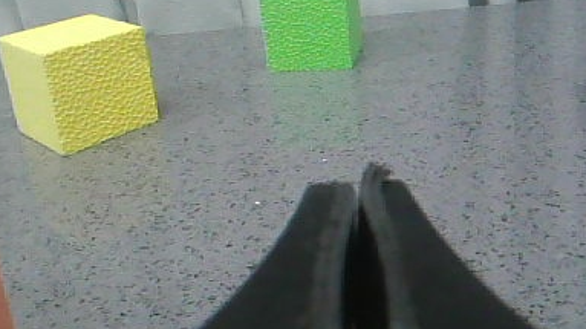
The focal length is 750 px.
Does the yellow cube at (80,78) appear somewhere other than left of the photo's centre?
no
Which way does the yellow cube at (80,78) travel if it's shoved inward, toward the photo's middle, right or left?
right
